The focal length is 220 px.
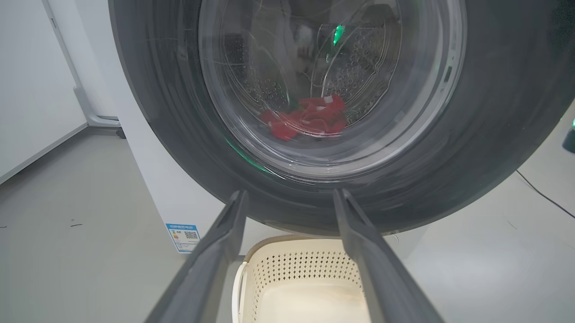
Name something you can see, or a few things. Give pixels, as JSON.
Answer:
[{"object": "clothes", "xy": [310, 120]}]

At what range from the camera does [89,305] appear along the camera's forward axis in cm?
37.2

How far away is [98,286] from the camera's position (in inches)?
15.64

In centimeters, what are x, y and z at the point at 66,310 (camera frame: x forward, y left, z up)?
(35.7, 38.9, -24.4)

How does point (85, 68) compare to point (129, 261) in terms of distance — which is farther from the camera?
point (85, 68)

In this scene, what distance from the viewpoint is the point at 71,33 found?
74.7cm

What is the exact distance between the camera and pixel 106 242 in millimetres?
458

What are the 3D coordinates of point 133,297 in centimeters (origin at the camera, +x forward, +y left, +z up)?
(40.1, 29.4, -23.9)

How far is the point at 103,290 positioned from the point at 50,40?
92.7 centimetres

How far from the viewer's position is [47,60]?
728mm

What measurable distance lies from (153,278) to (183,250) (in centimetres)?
7.6

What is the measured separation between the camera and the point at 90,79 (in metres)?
0.840

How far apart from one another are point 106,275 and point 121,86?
1.210ft

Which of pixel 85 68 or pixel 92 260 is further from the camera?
pixel 85 68

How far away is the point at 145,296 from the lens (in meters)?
0.407

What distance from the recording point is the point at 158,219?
0.531 meters
